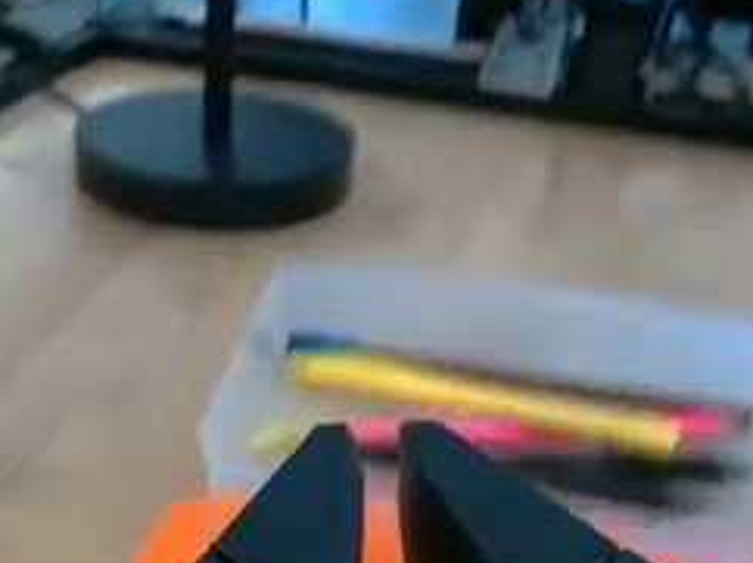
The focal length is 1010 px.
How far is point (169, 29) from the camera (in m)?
0.775
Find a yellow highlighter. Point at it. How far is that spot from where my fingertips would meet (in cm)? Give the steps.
Where the fingertips would meet: at (372, 454), depth ≈ 11.0 cm
Yellow highlighter: at (350, 374), depth ≈ 37.9 cm
Ahead = object depth - fingertip depth = 37.9 - 11.0 = 26.9 cm
Right of the fingertips ≈ 1.7 cm
Down from the fingertips ≈ 1.7 cm
Total distance = √(ahead² + right² + down²) = √(26.9² + 1.7² + 1.7²) = 27.0 cm
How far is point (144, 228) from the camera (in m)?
0.502
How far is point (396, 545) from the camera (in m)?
0.286
